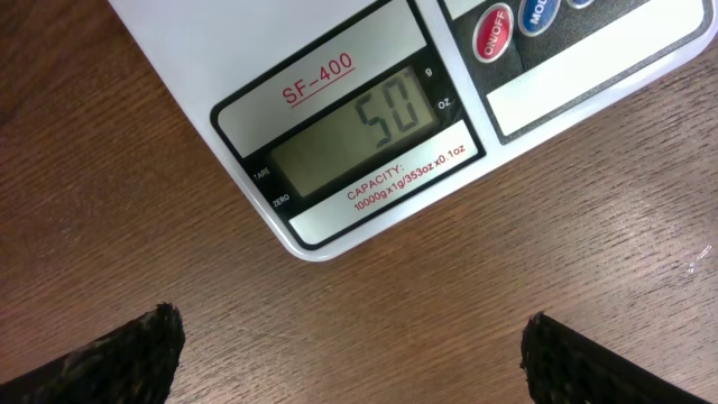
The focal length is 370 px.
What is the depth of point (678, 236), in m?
0.139
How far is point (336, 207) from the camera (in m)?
0.120
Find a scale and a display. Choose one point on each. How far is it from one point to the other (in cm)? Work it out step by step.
Scale: pixel (360, 101), depth ~ 10.9 cm
Display: pixel (387, 116), depth ~ 11.1 cm
Offset across the image ~ 0.9 cm
Depth offset = 11.1 - 10.9 = 0.2 cm
Distance = sqrt(offset across the image**2 + depth offset**2) = sqrt(0.9**2 + 0.2**2) = 0.9 cm
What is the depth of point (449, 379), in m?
0.155
